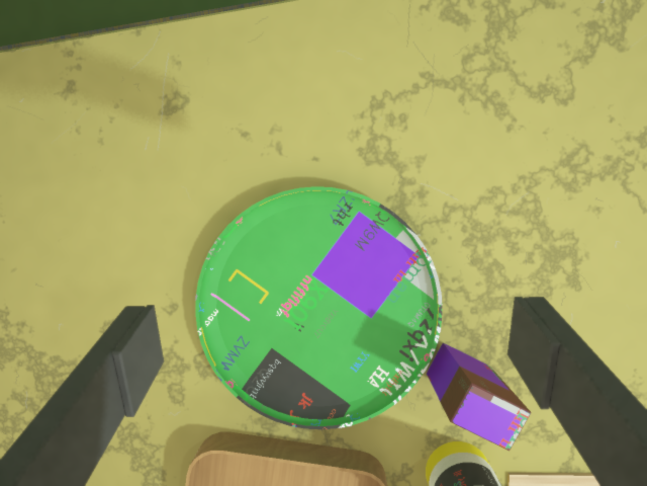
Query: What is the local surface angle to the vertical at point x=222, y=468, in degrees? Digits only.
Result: 90
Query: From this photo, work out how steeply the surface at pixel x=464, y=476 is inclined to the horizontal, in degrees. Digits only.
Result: 90
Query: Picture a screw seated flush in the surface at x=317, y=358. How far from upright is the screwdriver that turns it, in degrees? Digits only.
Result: 0
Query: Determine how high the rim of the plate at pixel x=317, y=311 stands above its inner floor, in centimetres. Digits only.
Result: 1.1
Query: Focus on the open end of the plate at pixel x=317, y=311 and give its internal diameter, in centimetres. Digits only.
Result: 16.0
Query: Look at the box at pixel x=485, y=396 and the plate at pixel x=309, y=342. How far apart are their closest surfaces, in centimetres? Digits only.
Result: 0.6
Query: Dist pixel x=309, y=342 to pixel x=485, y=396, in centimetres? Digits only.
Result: 12.2
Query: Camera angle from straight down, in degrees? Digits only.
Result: 6
